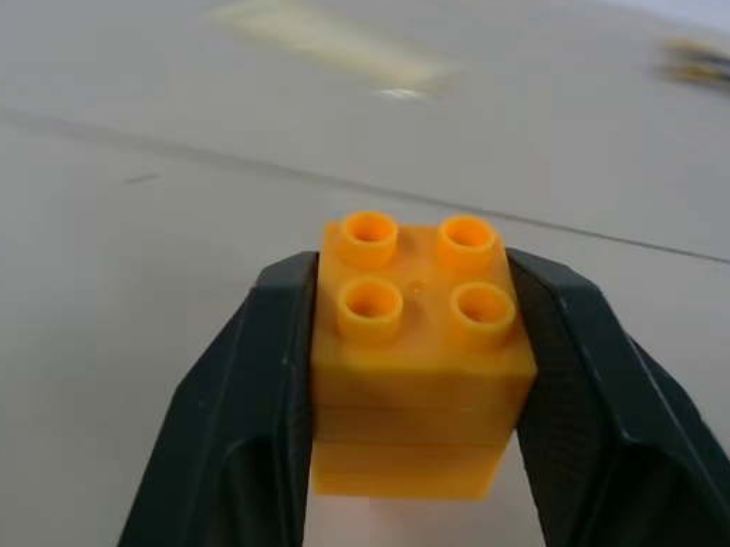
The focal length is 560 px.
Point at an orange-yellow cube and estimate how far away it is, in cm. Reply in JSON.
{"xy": [412, 347], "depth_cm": 7.6}
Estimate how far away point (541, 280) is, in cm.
7.8
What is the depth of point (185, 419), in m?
0.060
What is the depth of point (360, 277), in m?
0.085
